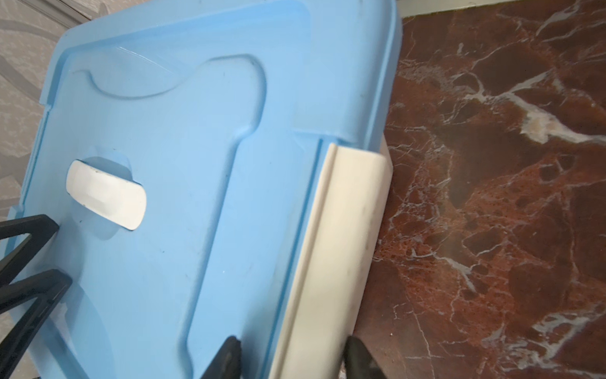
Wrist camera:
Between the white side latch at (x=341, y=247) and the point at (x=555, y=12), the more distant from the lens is the point at (x=555, y=12).
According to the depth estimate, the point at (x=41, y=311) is 15 cm from the camera.
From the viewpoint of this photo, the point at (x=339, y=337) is 9 cm away.
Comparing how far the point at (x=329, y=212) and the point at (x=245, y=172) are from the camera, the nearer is the point at (x=329, y=212).
